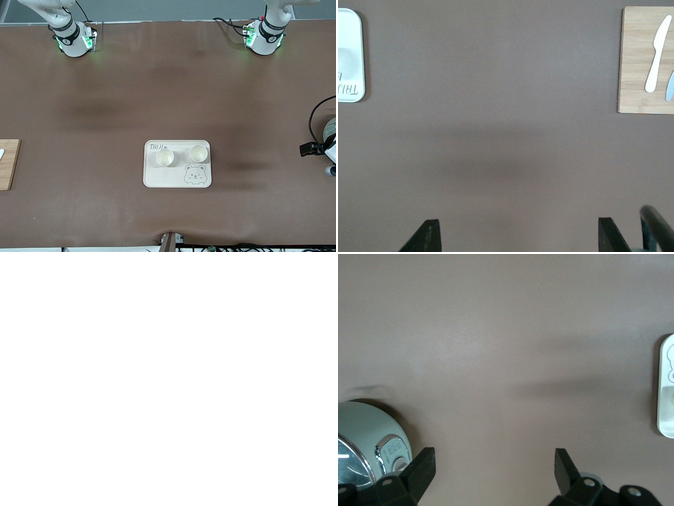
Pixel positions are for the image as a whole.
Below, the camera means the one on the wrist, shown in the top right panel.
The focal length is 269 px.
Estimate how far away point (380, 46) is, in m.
0.638
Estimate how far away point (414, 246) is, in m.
0.119
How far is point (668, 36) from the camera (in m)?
0.592
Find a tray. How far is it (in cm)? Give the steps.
Pixel: (348, 26)
Opposite edges: (339, 8), (339, 101)
Apparent size = 101 − 8 = 93 px
Physical size ≈ 22.1 cm
Distance = focal length × physical size ÷ apparent size = 269 × 22.1 ÷ 93 = 63.9 cm
